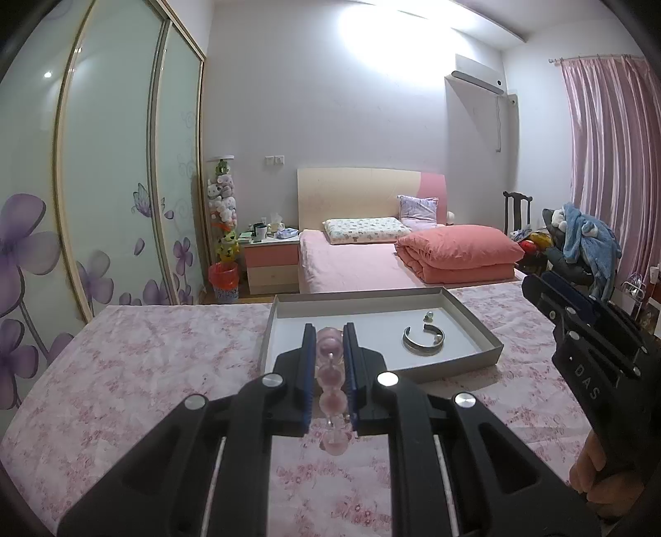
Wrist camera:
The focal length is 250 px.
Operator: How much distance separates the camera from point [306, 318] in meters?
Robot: 0.44 m
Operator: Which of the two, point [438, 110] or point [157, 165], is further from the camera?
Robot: point [438, 110]
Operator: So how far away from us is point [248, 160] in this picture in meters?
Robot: 2.04 m
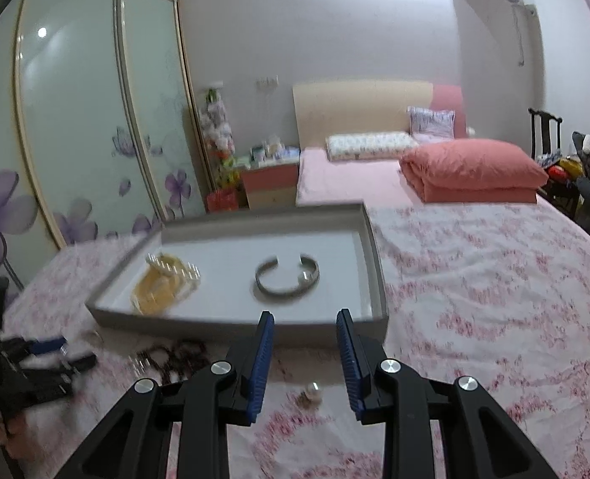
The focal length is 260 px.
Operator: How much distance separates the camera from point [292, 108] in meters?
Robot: 1.99 m
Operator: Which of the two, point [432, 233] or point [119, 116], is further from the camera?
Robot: point [119, 116]
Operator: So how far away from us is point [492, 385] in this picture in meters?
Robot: 0.13 m
